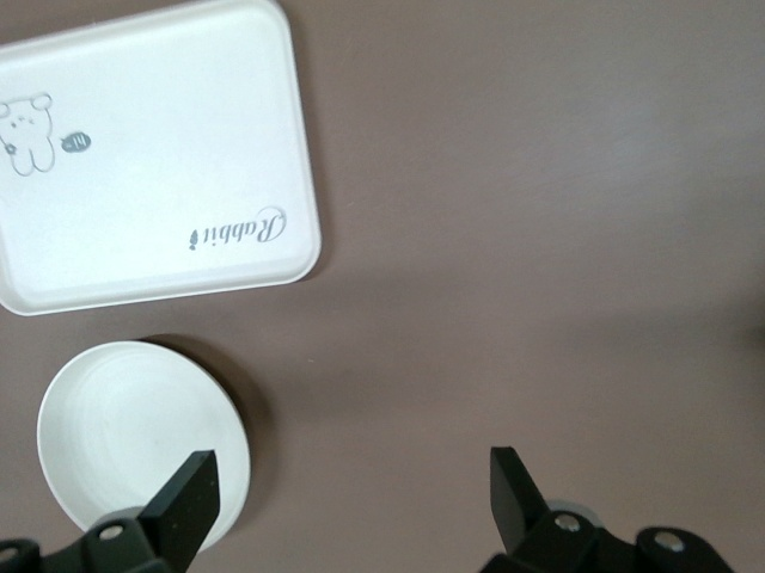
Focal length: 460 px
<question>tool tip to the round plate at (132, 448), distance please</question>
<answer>roughly 35.3cm</answer>
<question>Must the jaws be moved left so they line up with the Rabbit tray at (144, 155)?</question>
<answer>yes</answer>
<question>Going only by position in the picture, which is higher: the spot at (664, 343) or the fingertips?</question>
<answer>In the picture, the spot at (664, 343) appears higher than the fingertips.</answer>
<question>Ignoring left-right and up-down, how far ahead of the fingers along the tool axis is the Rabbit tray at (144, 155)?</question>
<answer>Something like 23.4cm.</answer>
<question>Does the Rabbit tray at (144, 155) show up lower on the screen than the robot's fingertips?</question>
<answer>No.</answer>
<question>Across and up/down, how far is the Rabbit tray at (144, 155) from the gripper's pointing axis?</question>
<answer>You'd move 18.6cm left and 14.3cm up.</answer>
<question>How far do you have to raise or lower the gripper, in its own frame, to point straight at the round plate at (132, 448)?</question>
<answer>It's 11.7cm down in the gripper's frame.</answer>
